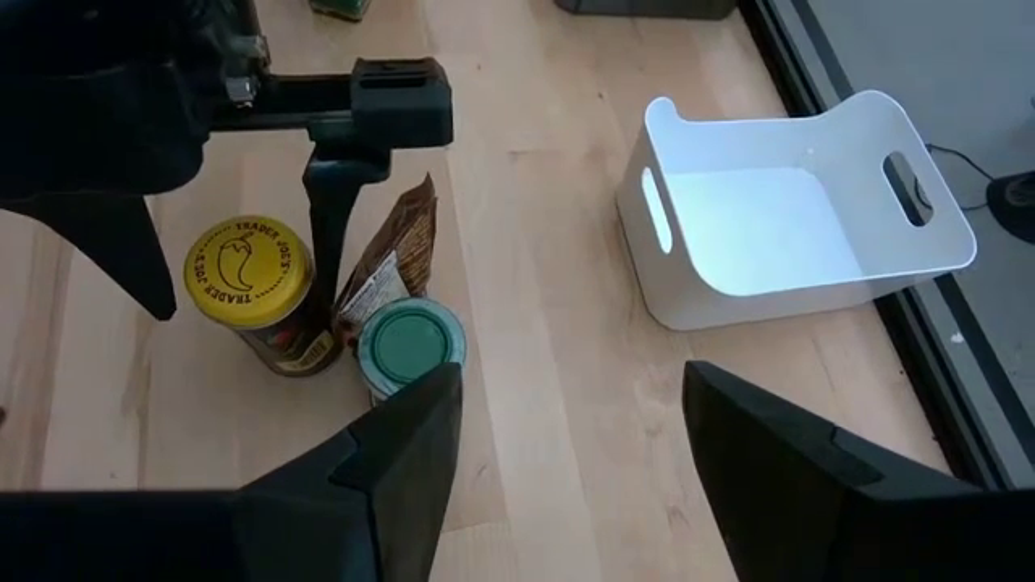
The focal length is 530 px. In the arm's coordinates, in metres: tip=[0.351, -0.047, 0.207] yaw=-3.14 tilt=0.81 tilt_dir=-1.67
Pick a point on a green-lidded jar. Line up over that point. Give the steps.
Green-lidded jar: pixel (411, 337)
Spot straight below the gripper: (496, 484)
Error right in the picture ~ -0.045 m
Error up in the picture ~ 0.047 m
Picture right, in the arm's axes = (cos(yaw), sin(yaw)) = (cos(-3.14), sin(-3.14)) = (-1.000, -0.002)
Picture up, in the arm's axes = (-sin(yaw), cos(yaw)) = (0.002, -1.000)
Move = error right * picture right + error up * picture up = -0.045 * (-1.000, -0.002) + 0.047 * (0.002, -1.000) = (0.045, -0.047) m
New position = tip + move = (0.351, -0.047) + (0.045, -0.047) = (0.396, -0.094) m
Distance to move = sqrt(0.045**2 + (-0.047)**2) = 0.065 m
Already lined up (within 0.02 m)? 0.065 >= 0.02, so no
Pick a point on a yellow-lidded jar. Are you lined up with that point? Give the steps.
Yellow-lidded jar: pixel (249, 264)
Spot straight below the gripper: (496, 484)
Error right in the picture ~ -0.114 m
Error up in the picture ~ 0.073 m
Picture right, in the arm's axes = (cos(yaw), sin(yaw)) = (cos(-3.14), sin(-3.14)) = (-1.000, -0.002)
Picture up, in the arm's axes = (-sin(yaw), cos(yaw)) = (0.002, -1.000)
Move = error right * picture right + error up * picture up = -0.114 * (-1.000, -0.002) + 0.073 * (0.002, -1.000) = (0.114, -0.073) m
New position = tip + move = (0.351, -0.047) + (0.114, -0.073) = (0.465, -0.120) m
Distance to move = sqrt(0.114**2 + (-0.073)**2) = 0.135 m
Lined up (within 0.02 m)? 0.135 >= 0.02, so no
